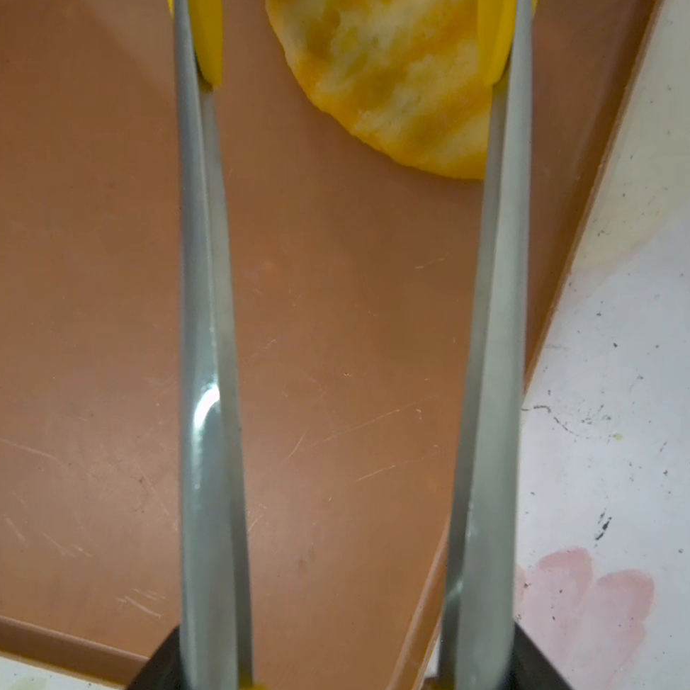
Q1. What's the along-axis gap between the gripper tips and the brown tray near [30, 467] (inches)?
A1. 4.8 inches

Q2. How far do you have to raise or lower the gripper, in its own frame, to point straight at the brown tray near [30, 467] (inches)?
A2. down by 2.0 inches

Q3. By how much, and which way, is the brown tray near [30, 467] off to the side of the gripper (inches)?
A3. left by 5.8 inches

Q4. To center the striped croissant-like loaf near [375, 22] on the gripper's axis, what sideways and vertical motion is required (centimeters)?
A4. right by 1.0 centimeters / up by 11.4 centimeters

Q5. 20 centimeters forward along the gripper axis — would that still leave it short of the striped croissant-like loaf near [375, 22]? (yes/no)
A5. no

